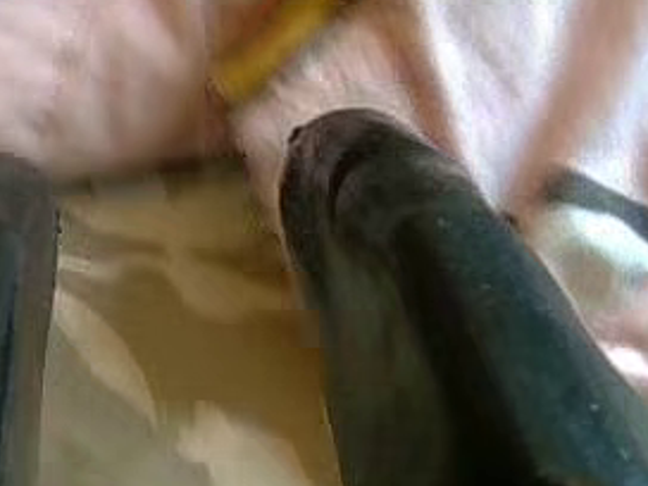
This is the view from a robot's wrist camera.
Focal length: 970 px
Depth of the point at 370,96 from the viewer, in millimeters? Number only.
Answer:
248
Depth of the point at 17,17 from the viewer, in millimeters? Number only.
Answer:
268
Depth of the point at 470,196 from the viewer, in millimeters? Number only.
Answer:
79
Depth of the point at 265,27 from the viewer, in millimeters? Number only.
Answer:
257
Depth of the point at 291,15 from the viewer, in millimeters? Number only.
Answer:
254
